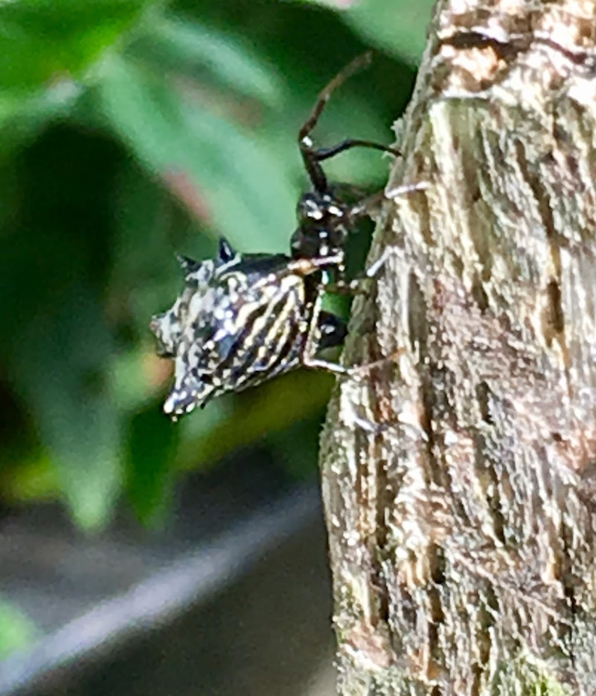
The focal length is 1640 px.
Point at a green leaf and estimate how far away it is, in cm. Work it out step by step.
Pixel: (73, 399)
Endpoints: (52, 292), (96, 526)
Span in pixels = √((96 - 52)² + (526 - 292)²) = 238 px
True span ≈ 1.5 cm
Distance from the camera = focal length · true span / span in pixels = 1640 · 1.5 / 238 = 10.3 cm
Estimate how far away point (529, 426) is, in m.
0.064
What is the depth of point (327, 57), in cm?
9.3
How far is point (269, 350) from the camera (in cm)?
7.2
